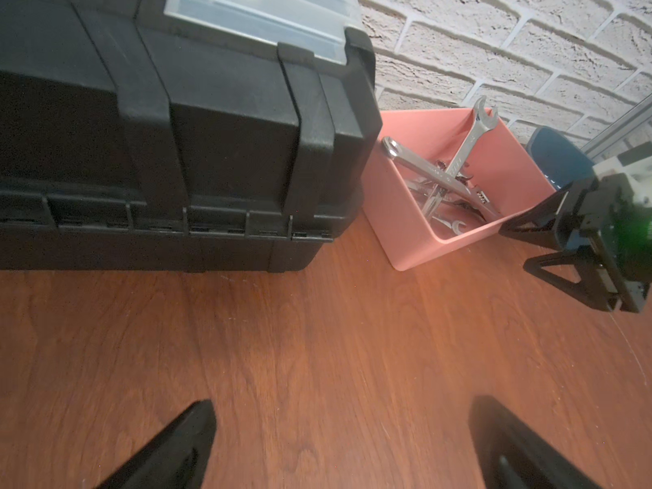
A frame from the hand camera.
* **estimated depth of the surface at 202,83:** 12.2 centimeters
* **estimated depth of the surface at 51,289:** 22.3 centimeters
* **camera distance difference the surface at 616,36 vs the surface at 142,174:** 28.4 centimeters
